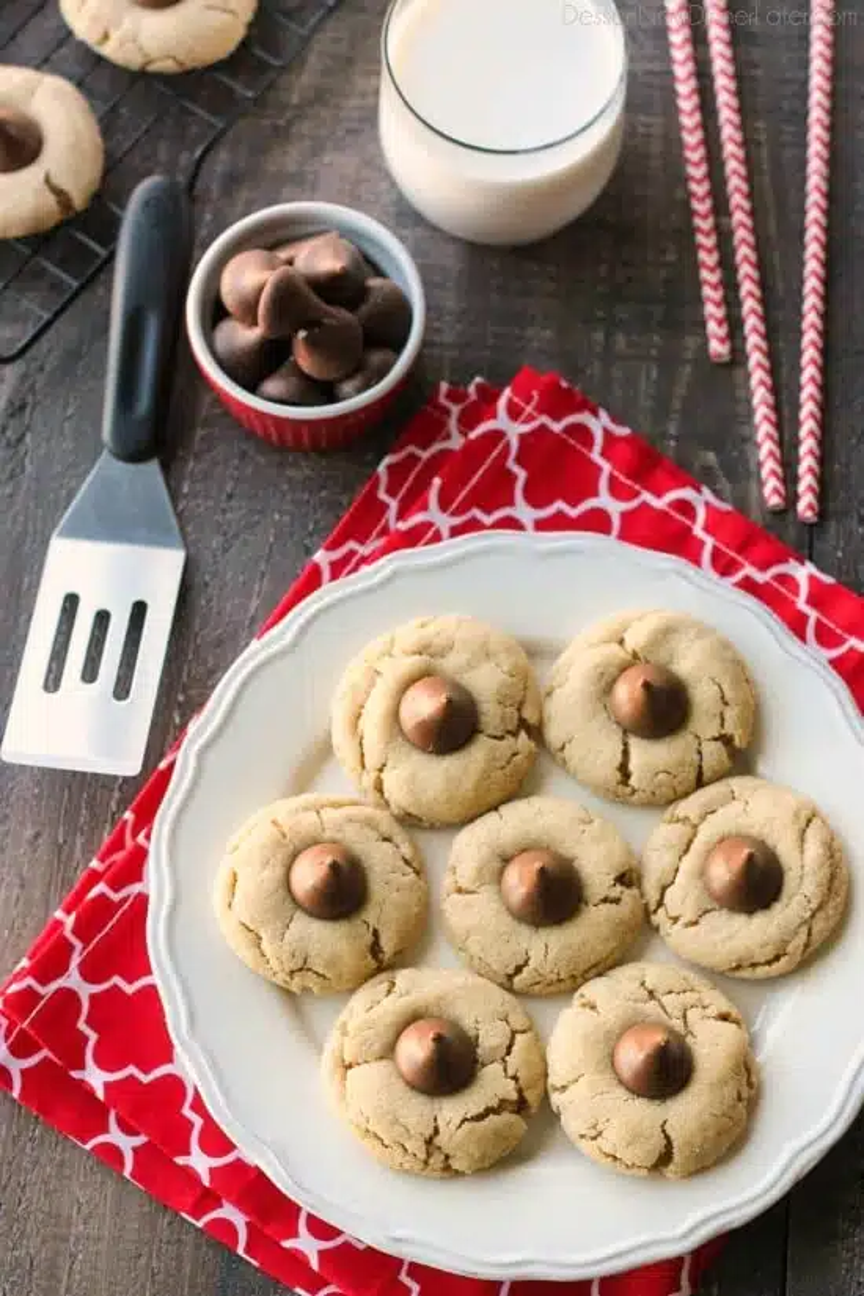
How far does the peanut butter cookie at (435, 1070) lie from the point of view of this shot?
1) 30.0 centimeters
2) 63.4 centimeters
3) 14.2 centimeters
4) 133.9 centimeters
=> 2
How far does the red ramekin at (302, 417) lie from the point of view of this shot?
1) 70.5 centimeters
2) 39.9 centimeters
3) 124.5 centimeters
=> 1
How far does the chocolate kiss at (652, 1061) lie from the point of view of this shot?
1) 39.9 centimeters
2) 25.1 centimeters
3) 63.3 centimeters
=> 3
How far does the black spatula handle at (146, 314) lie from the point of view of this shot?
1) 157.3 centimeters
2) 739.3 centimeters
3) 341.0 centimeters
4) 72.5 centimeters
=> 4
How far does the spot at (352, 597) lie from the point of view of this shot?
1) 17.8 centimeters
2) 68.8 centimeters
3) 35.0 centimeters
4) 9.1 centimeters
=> 2
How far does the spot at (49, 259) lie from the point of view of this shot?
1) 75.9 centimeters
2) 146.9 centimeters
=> 1
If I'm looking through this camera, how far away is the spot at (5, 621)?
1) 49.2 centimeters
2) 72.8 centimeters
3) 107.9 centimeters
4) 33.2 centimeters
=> 2
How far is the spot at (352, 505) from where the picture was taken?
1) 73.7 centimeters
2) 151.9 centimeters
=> 1
